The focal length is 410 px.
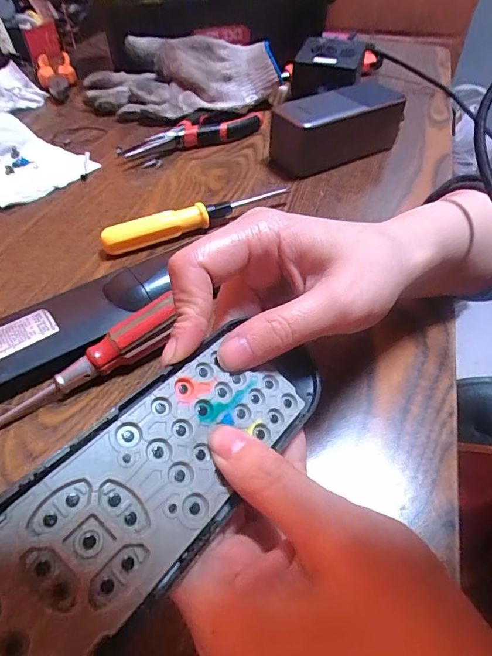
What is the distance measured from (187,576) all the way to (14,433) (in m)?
0.144

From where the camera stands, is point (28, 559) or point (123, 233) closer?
point (28, 559)

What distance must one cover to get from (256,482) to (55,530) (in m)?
0.057

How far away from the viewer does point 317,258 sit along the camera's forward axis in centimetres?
16.7

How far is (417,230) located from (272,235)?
0.284 ft

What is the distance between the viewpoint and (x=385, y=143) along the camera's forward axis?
16.60 inches

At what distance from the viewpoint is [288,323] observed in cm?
15.7

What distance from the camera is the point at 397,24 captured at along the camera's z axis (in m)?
1.003

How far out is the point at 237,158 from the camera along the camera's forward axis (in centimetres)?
42.1

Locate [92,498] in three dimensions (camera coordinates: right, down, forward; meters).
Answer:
(-0.044, 0.049, 0.119)

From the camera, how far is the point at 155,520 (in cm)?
12.1

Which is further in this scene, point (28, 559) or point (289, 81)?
point (289, 81)

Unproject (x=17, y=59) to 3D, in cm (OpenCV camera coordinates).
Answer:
(-29.9, -35.1, 53.9)

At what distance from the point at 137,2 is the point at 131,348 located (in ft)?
1.475

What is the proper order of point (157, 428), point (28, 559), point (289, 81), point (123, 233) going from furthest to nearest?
point (289, 81), point (123, 233), point (157, 428), point (28, 559)

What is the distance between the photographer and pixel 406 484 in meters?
0.201

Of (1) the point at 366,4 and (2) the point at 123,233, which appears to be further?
(1) the point at 366,4

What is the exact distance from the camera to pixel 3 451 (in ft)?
0.679

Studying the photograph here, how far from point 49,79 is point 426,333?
1.745 ft

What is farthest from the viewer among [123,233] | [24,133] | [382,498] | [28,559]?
[24,133]

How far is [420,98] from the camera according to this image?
516 millimetres

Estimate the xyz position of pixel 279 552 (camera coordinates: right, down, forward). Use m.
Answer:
(0.010, 0.067, 0.123)

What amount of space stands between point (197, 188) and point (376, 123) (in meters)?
0.184
